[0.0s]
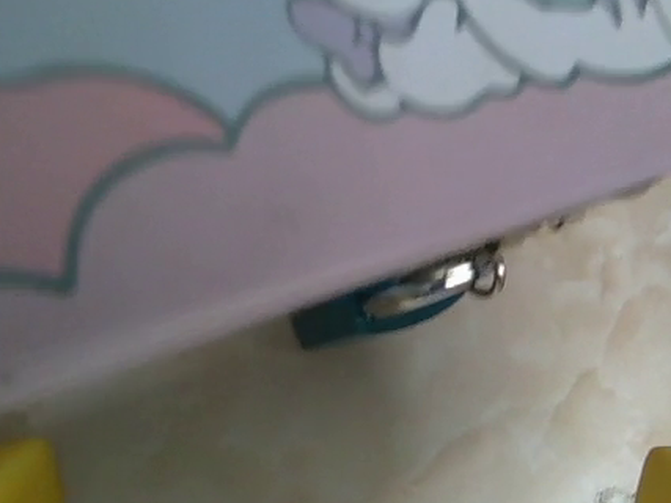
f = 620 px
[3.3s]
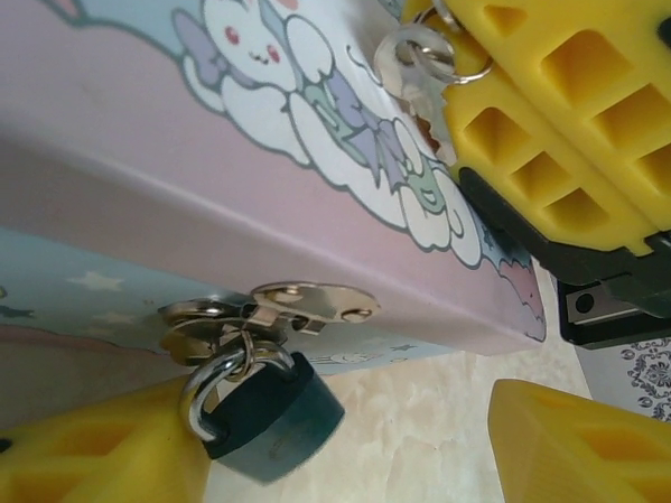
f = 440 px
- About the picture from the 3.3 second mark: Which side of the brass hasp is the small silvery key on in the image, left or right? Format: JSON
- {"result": "right"}
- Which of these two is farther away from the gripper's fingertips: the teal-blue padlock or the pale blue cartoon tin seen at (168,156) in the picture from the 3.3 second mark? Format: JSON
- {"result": "pale blue cartoon tin"}
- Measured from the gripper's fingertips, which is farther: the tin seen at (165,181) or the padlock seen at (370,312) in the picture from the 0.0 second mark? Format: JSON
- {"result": "tin"}
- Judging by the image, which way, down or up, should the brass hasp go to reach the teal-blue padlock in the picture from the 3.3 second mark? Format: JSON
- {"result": "down"}
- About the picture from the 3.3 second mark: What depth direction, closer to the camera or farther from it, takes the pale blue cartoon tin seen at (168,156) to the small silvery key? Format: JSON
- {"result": "farther"}
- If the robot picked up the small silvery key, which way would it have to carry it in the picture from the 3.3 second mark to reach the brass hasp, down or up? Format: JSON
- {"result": "down"}
